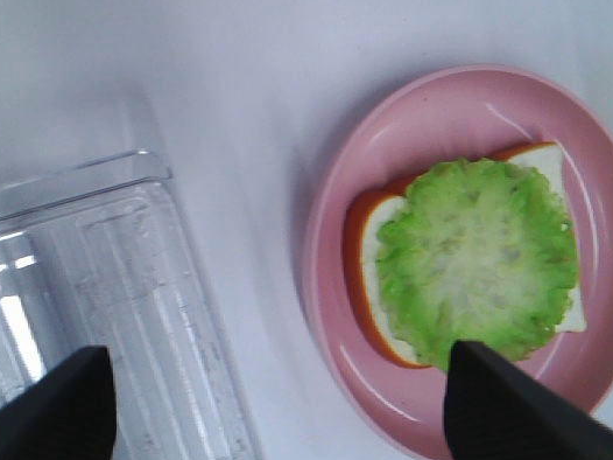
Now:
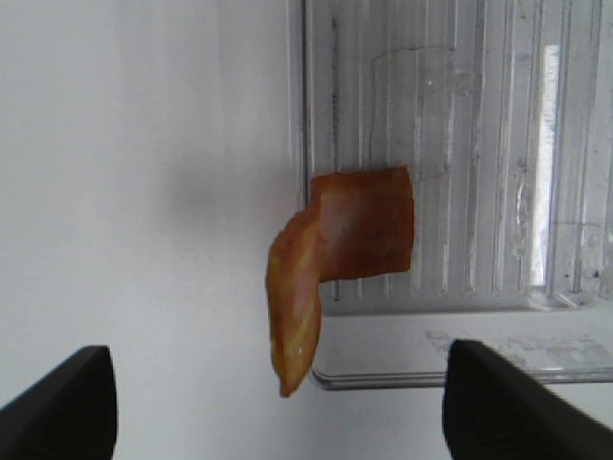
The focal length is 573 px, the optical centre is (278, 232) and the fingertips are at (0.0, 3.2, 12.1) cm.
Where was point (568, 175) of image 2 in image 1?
[188, 433]
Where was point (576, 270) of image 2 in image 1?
out of view
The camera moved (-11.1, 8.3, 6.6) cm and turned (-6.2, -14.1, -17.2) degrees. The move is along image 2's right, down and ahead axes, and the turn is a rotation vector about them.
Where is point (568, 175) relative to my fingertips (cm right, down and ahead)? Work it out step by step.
Same point in image 1: (188, 433)
Lens distortion: small
Corrected for the turn = (188, 433) rotated by (6.2, 14.1, 17.2) degrees = (285, 350)
Parallax in x = 285 − 568 = -283 px
Pixels from centre = 285 − 278 = 7 px
Depth = (focal length × move right − pixels from centre × move ahead) / parallax = (573 × (-11.1) − 7 × 6.6) / (-283) = (-6360.3 − 46.2) / (-283) = -6406.5 / (-283) = 22.6 cm
Right of the camera ≈ 11.3 cm
Down from the camera ≈ -2.2 cm
From the fingertips = (right, down, depth) − fingertips = (11.3, -2.2, 22.6) − (0.0, 3.2, 12.1) = (11.3, -5.4, 10.5) cm
Between the fingers? no
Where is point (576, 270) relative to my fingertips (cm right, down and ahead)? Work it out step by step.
Same point in image 1: out of view, so can't triangulate
Estimated depth ≈ 23.9 cm
Right of the camera = (x − centre x) × depth / focal length = (576 − 278) × 23.9 / 573 = 12.4 cm
Down from the camera = (y − centre y) × depth / focal length = (270 − 232) × 23.9 / 573 = 1.6 cm
From the fingertips = (right, down, depth) − fingertips = (12.4, 1.6, 23.9) − (0.0, 3.2, 12.1) = (12.4, -1.6, 11.8) cm
Between the fingers? no
